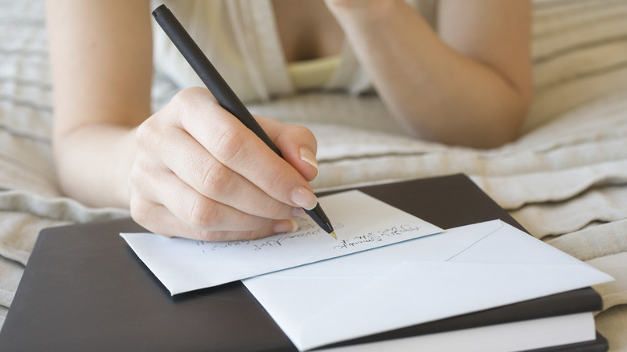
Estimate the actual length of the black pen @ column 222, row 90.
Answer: about 5.5 inches
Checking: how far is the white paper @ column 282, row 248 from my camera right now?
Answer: about 17.5 inches
